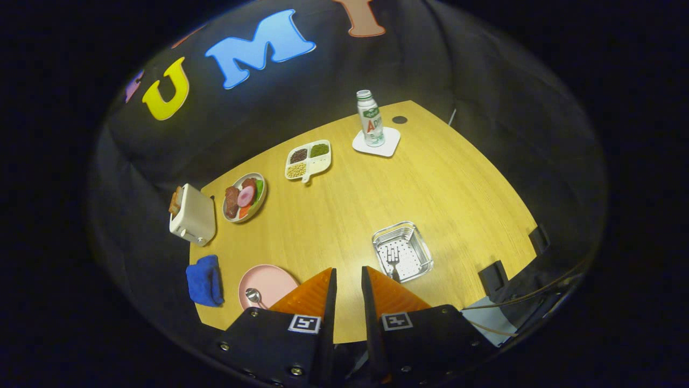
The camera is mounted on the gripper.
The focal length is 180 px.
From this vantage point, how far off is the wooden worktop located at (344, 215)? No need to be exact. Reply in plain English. Roughly 43 cm from the viewpoint.
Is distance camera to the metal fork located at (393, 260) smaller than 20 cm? No.
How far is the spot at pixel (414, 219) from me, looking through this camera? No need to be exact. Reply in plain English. The camera is 37 cm from the spot at pixel (414, 219).
